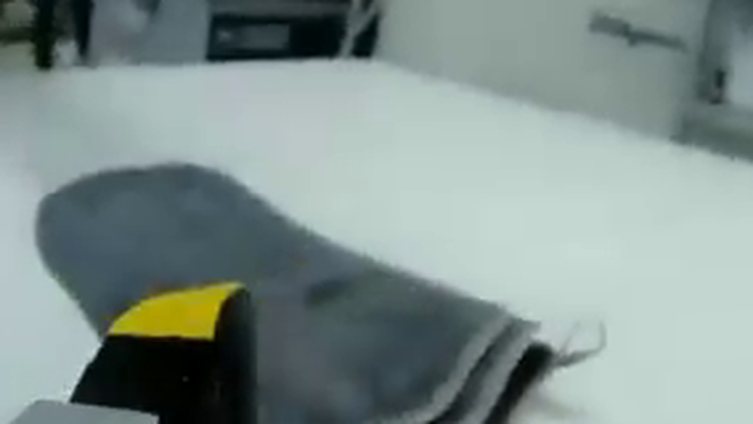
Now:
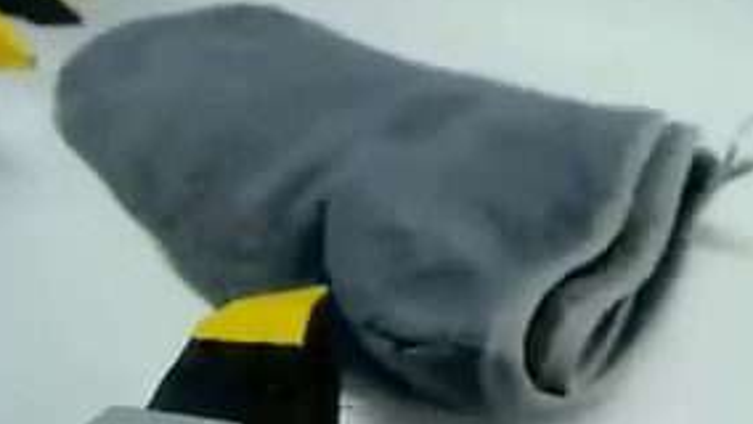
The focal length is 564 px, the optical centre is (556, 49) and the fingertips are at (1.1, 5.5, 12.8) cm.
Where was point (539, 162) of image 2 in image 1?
[407, 340]
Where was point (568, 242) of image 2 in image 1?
[412, 405]
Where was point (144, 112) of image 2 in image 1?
[109, 255]
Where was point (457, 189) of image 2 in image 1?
[340, 353]
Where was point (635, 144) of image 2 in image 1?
[478, 336]
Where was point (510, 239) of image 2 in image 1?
[370, 399]
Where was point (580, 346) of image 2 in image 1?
out of view
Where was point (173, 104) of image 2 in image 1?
[131, 251]
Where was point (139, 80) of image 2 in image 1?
[104, 223]
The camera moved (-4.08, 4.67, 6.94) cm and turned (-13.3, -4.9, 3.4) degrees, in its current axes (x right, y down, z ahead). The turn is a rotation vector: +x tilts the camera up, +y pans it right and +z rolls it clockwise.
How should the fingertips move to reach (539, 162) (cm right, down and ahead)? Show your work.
Same point in image 1: (407, 340)
Lens distortion: too large to triangulate
Estimated depth ≈ 21.6 cm
Right of the camera = (x - centre x) · depth / focal length = (539 - 556) · 21.6 / 564 = -0.7 cm
Down from the camera = (y - centre y) · depth / focal length = (162 - 49) · 21.6 / 564 = 4.3 cm
Offset = (right, down, depth) - fingertips = (-0.7, 4.3, 21.6) - (1.1, 5.5, 12.8) = (-1.8, -1.2, 8.8) cm
If I closed now, would that point be between the fingertips? no
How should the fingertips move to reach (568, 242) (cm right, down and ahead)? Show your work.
Same point in image 1: (412, 405)
Lens distortion: too large to triangulate
Estimated depth ≈ 17.1 cm
Right of the camera ≈ 0.4 cm
Down from the camera ≈ 6.1 cm
Offset = (right, down, depth) - fingertips = (0.4, 6.1, 17.1) - (1.1, 5.5, 12.8) = (-0.7, 0.6, 4.3) cm
If I closed now, would that point be between the fingertips? no
